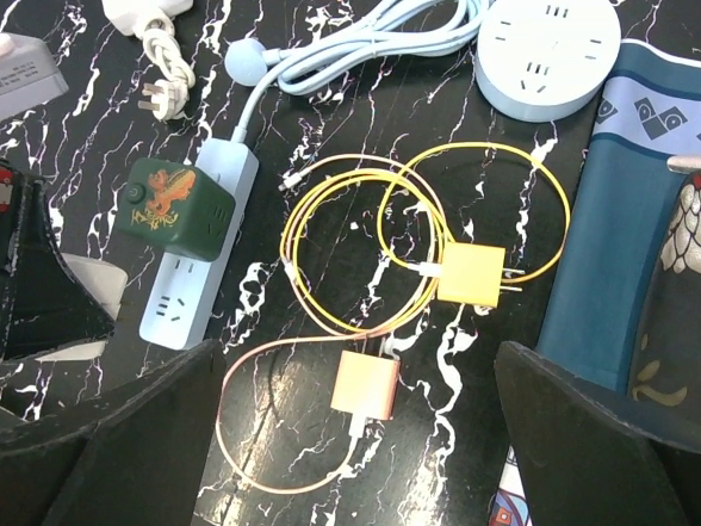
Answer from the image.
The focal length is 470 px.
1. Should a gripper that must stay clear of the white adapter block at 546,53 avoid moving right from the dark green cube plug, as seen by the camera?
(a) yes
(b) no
a
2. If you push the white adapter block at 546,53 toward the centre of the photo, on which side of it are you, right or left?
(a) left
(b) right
b
